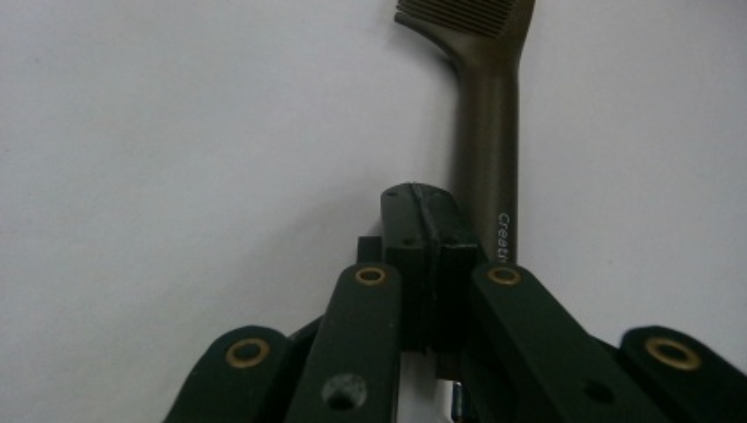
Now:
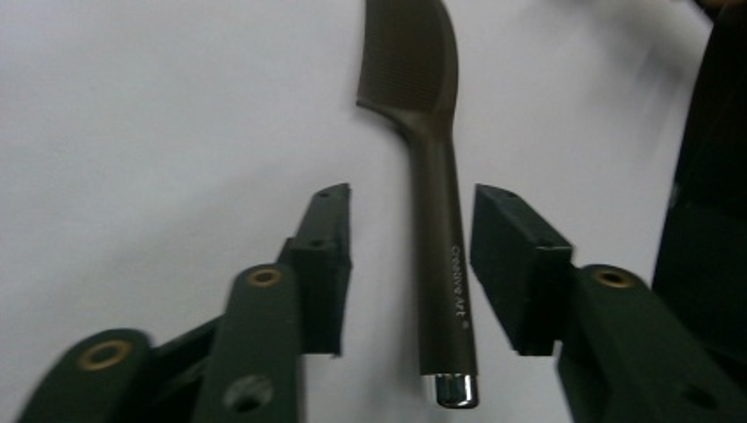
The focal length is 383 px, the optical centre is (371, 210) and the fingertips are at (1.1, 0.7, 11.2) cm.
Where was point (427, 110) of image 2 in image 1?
[488, 35]
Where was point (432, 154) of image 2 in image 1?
[486, 91]
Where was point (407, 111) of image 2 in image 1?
[461, 34]
